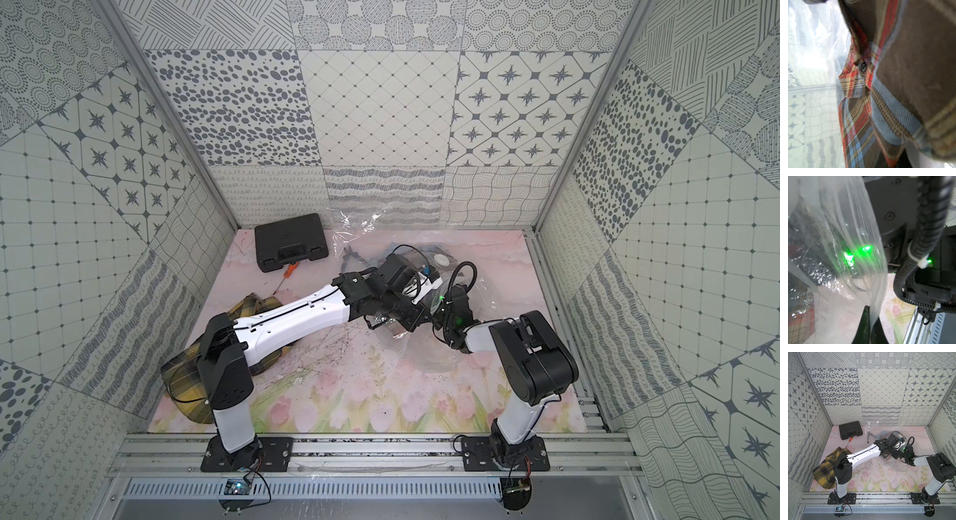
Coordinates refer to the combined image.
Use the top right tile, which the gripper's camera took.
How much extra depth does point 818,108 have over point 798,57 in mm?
That's about 226mm.

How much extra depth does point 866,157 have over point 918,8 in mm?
That's about 84mm.

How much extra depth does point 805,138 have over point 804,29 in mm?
That's about 259mm.

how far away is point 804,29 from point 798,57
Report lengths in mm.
Somewhere around 171mm.

